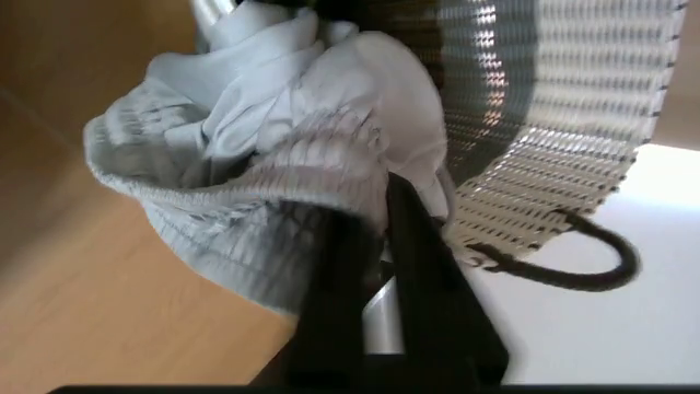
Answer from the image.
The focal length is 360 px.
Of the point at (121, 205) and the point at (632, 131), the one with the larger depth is the point at (121, 205).
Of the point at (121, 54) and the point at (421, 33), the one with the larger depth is the point at (421, 33).
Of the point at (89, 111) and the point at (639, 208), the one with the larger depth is the point at (639, 208).
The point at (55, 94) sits 17.3 in from the camera.
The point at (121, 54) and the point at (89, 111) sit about 3.4 in from each other.
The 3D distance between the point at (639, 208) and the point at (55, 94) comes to 38.2 in.
